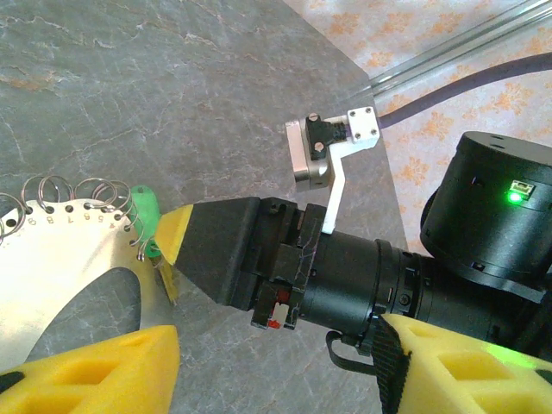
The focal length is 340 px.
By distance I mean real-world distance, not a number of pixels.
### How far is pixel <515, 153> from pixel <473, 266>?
5.1 centimeters

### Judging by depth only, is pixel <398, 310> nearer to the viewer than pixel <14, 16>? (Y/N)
Y

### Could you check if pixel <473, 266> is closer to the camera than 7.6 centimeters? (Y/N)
N

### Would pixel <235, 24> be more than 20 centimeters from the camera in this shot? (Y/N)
Y

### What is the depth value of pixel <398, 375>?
7.7 centimeters

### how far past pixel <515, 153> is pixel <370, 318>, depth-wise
3.2 centimeters

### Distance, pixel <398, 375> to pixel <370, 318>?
9.4 centimeters

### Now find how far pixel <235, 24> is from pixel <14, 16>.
22.5 centimeters

